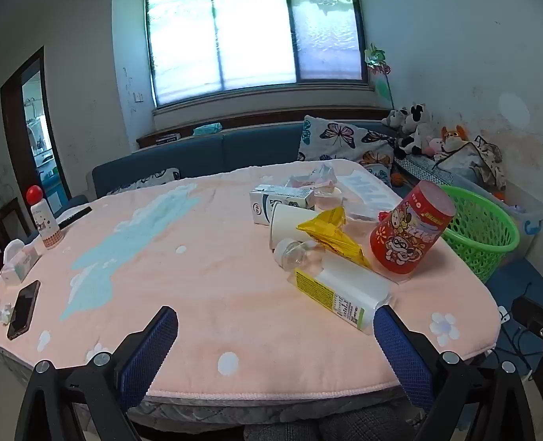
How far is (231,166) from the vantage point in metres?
1.487

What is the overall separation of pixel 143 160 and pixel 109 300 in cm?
140.9

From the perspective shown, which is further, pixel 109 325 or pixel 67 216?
pixel 67 216

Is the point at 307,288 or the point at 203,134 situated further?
the point at 203,134

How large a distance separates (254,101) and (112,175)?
52.04 inches

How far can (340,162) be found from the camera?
75.8 cm

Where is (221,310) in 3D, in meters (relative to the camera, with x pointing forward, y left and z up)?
(0.274, 0.060, -0.107)

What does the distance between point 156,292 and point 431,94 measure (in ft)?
5.610

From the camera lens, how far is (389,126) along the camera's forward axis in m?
1.412

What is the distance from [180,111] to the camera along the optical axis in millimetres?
1965

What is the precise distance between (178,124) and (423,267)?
2.244m

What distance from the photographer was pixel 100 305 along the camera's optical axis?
11.55 inches

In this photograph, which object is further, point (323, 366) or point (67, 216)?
point (67, 216)

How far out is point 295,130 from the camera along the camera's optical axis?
4.648 ft

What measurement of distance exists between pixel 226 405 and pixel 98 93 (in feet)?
6.713

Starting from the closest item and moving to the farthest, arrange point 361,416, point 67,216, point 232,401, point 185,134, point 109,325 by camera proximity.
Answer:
point 232,401
point 361,416
point 109,325
point 67,216
point 185,134

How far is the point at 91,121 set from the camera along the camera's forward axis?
1389 mm

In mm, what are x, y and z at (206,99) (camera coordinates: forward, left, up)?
(1943, 580, 1092)

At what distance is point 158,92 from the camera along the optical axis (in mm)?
1935

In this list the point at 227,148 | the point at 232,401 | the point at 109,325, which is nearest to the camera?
the point at 232,401

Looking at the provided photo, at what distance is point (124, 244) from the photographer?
0.450 meters

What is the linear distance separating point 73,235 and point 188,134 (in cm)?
130.3

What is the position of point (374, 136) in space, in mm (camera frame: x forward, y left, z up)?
(1353, -632, 531)
